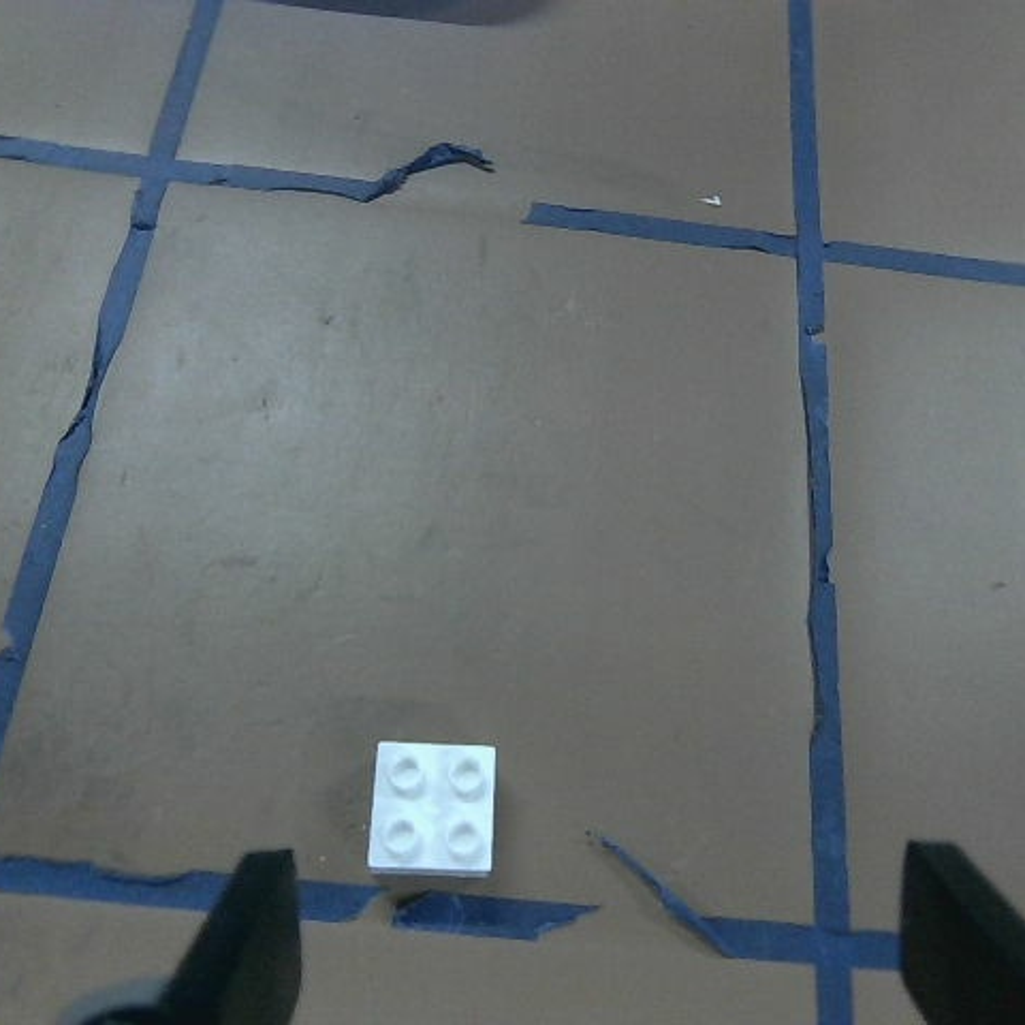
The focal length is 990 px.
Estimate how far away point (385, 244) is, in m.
0.353
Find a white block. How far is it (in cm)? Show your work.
Location: (434, 789)
Edges: (429, 873), (435, 743)
Size in the image = sqrt((435 - 429)^2 + (873 - 743)^2) = 130 px
True size ≈ 3.3 cm
Depth = focal length * true size / size in the image = 990 * 3.3 / 130 = 25.1 cm
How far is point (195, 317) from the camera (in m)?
0.334
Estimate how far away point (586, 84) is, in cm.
39.0
